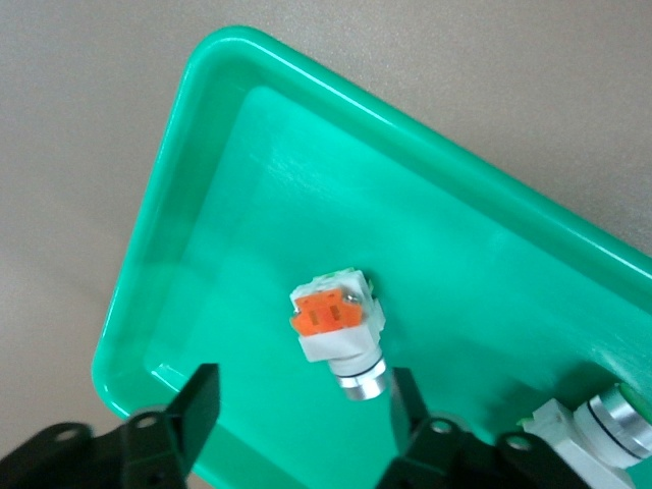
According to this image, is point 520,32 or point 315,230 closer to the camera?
point 520,32

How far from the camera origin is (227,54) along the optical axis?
170 mm

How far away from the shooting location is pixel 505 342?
0.20 metres

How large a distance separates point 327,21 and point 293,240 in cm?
10.6

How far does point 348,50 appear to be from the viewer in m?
0.18

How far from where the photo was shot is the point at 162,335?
0.26 metres

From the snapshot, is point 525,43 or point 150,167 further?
point 150,167

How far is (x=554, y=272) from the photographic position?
0.18 metres

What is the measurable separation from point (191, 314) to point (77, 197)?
104mm

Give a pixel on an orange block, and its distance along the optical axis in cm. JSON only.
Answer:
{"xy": [336, 325], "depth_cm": 18.7}

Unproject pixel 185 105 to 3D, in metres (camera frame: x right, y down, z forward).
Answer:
(-0.065, -0.065, 0.178)

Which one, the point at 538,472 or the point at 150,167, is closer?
the point at 538,472

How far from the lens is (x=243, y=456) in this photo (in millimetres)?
266

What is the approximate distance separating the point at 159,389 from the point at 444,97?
10.15 inches

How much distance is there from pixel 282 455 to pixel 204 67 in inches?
9.39

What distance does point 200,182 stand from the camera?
0.21 meters

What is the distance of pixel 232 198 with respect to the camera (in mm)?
217

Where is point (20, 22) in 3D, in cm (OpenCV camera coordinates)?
(-17.4, -12.8, 22.3)
